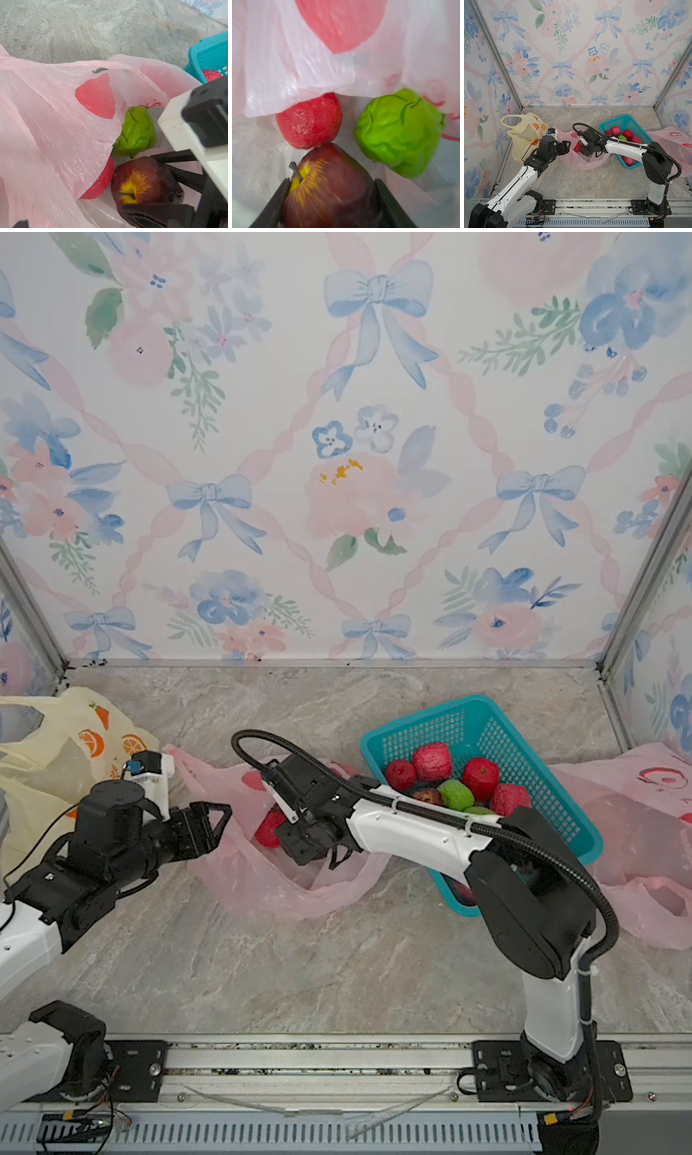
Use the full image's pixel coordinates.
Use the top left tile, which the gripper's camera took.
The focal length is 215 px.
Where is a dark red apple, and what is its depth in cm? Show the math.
Pixel: (144, 184)
Endpoints: (110, 187), (174, 178)
Apparent span = √((174 − 110)² + (187 − 178)²) = 65 px
Actual span ≈ 6.8 cm
Distance from the camera = focal length × actual span / apparent span = 215 × 6.8 / 65 = 22.5 cm
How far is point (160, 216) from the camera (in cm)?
18.3
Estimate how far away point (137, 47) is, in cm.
41.8
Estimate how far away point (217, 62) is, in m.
0.473
